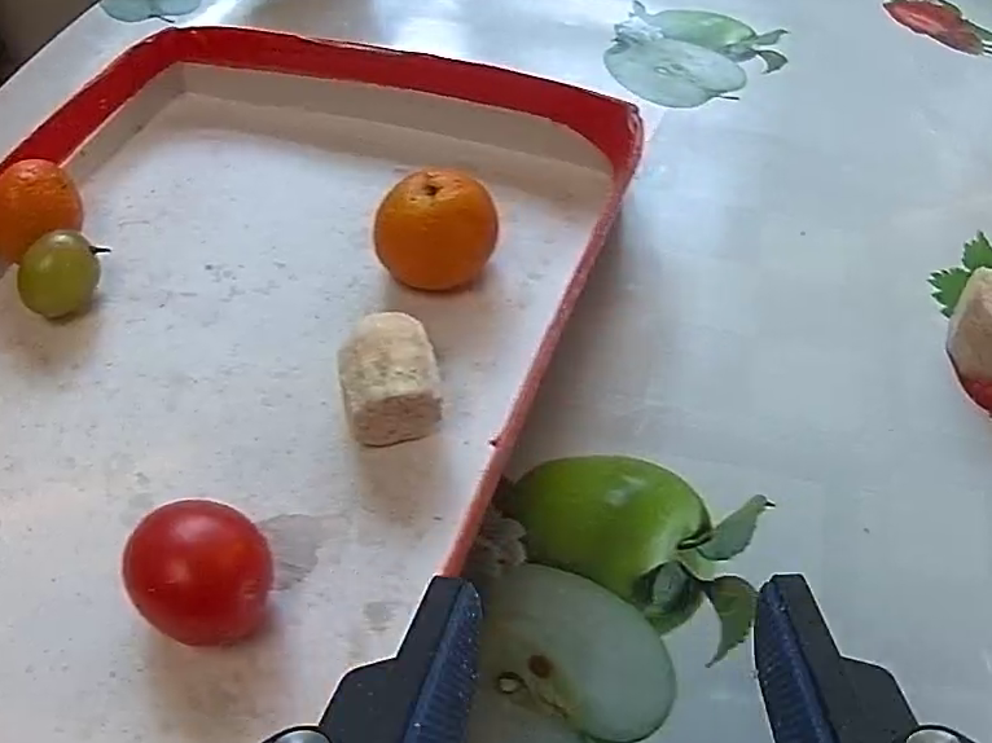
> 2 cm of clearance, enough for the small orange near (435, 221)?
No
> For this image, determine the depth of the small orange near (435, 221). (Unit: cm) Just the number.
20.8
